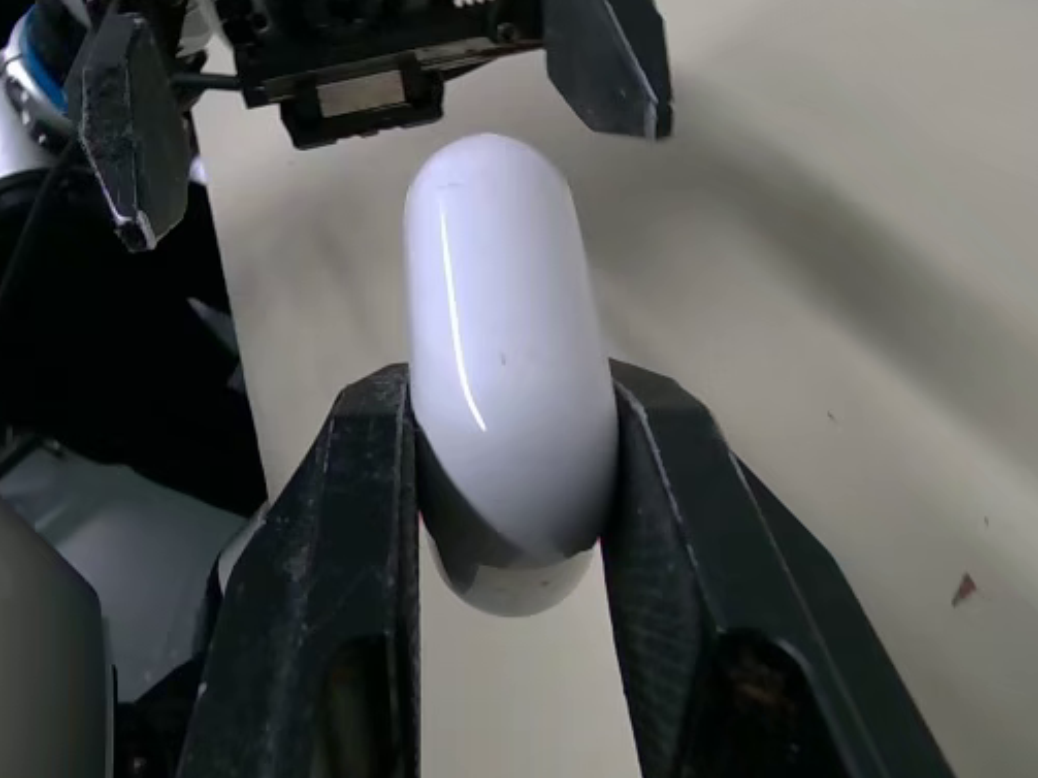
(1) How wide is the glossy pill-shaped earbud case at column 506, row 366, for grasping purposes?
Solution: 19 millimetres.
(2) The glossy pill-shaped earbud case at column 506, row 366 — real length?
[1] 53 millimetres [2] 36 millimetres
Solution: 1
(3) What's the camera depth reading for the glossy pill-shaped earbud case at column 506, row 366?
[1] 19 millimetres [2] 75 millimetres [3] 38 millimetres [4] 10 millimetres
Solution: 2
